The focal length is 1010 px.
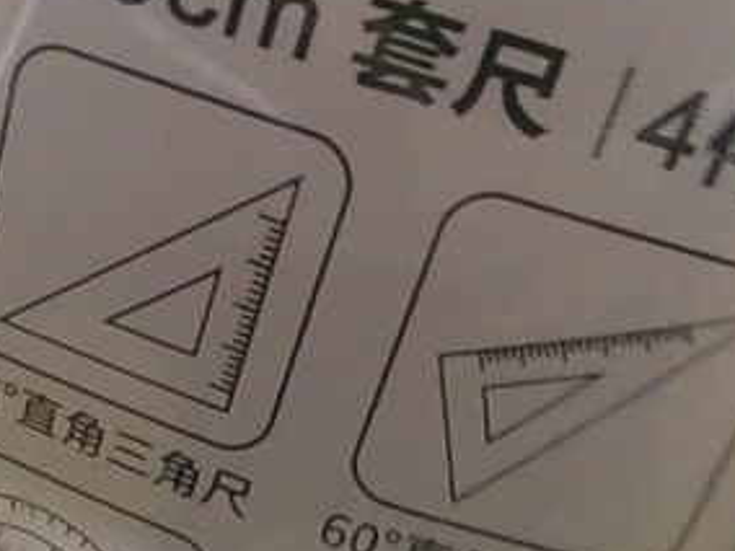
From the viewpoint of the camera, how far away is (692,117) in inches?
2.51

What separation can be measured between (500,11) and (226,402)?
32mm

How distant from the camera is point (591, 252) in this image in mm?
67

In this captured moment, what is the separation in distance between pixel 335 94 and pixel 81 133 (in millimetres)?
17

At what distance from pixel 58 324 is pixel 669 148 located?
0.042 metres

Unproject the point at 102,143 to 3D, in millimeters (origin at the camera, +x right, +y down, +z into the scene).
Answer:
(-18, -9, 65)

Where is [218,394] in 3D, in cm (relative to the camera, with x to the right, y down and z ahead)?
(-1.1, 0.8, 7.1)

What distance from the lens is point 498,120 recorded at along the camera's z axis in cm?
6.4

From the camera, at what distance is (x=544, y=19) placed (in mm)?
61

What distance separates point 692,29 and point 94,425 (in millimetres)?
48

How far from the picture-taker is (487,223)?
0.218ft

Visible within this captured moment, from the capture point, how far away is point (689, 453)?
0.239 ft

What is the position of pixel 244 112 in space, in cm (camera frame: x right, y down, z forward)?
(-0.8, -1.0, 6.4)

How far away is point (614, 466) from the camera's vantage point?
0.073 metres

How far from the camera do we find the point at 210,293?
0.068m

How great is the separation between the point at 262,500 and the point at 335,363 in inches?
0.48

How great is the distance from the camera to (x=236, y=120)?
6.4 centimetres
